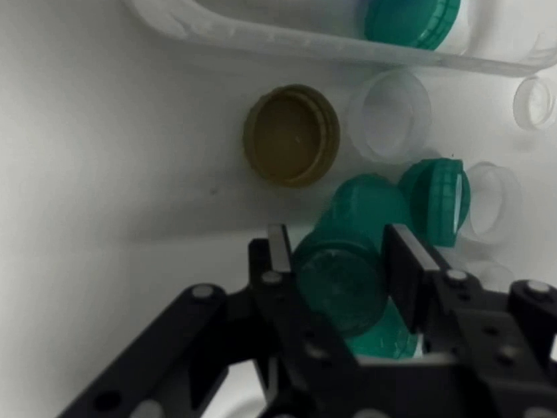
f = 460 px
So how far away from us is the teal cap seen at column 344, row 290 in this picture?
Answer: Roughly 16.0 cm from the viewpoint.
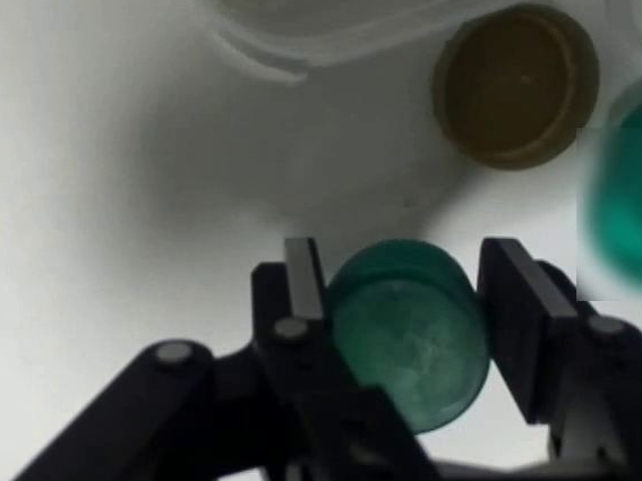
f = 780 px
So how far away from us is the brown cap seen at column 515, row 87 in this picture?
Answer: Roughly 19.6 cm from the viewpoint.
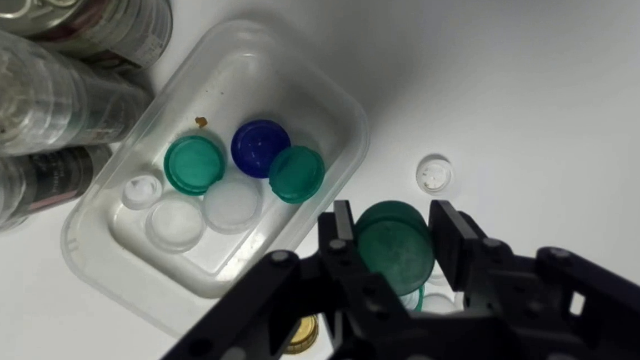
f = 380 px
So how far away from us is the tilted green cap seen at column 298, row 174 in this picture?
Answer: Roughly 26.1 cm from the viewpoint.
